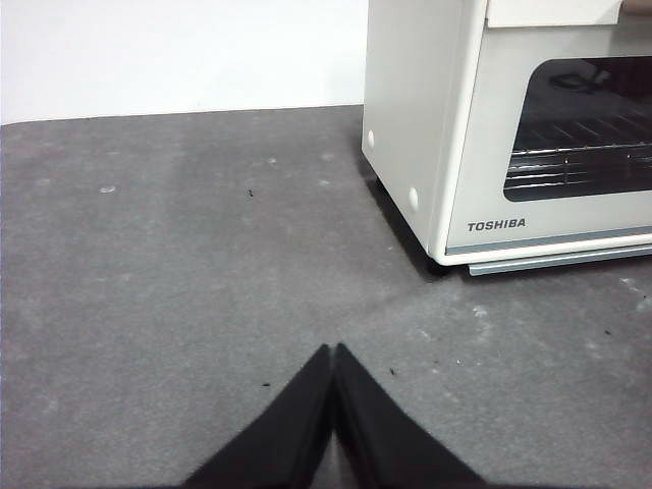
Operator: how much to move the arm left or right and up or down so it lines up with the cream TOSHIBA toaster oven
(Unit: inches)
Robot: right: 3.9, up: 1.5
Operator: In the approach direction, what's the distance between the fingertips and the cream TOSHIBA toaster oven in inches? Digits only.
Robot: 6.7
